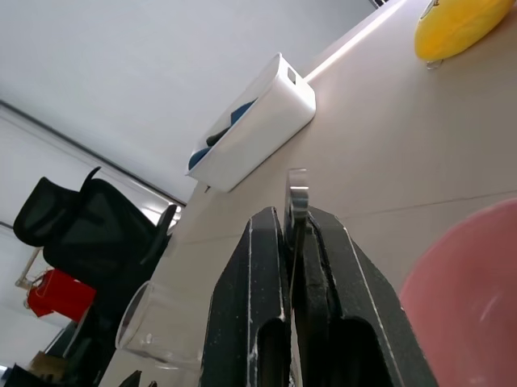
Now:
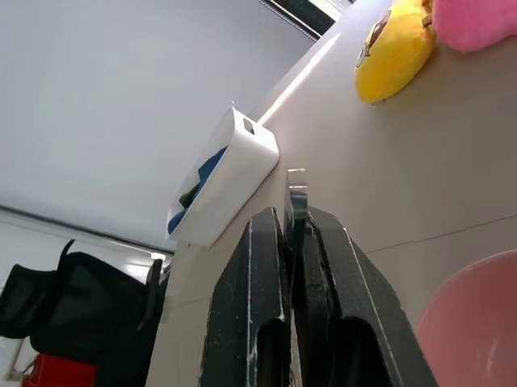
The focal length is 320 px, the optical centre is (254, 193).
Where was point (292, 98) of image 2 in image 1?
[342, 59]
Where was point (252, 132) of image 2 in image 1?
[293, 82]
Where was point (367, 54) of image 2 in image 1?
[435, 3]
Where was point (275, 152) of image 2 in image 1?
[313, 108]
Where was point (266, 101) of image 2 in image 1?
[315, 62]
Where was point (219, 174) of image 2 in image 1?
[251, 117]
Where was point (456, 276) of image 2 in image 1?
[480, 216]
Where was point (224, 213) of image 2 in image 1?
[247, 160]
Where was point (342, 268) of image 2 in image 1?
on the gripper
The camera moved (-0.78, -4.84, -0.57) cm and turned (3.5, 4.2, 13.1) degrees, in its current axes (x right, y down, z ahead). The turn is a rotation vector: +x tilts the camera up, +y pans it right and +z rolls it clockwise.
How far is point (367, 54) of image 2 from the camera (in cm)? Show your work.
Match in image 1: (435, 3)
Lens distortion: small
Corrected for the turn = (435, 3) rotated by (-3.5, -4.2, -13.1) degrees = (358, 3)
Shift in y = 3 - 54 = -51 px
Pixels from centre = 3 - 193 = -190 px
Depth = (focal length × move down - pixels from centre × move ahead) / shift = (320 × (-4.84) - (-190) × (-0.57)) / (-51) = (-1548.8 - 108.3) / (-51) = -1657.1 / (-51) = 32.5 cm
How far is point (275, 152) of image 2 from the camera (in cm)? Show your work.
Match in image 1: (313, 108)
Lens distortion: small
Corrected for the turn = (313, 108) rotated by (-3.5, -4.2, -13.1) degrees = (270, 121)
Shift in y = 121 - 152 = -31 px
Pixels from centre = 121 - 193 = -72 px
Depth = (focal length × move down - pixels from centre × move ahead) / shift = (320 × (-4.84) - (-72) × (-0.57)) / (-31) = (-1548.8 - 41.04) / (-31) = -1589.84 / (-31) = 51.3 cm
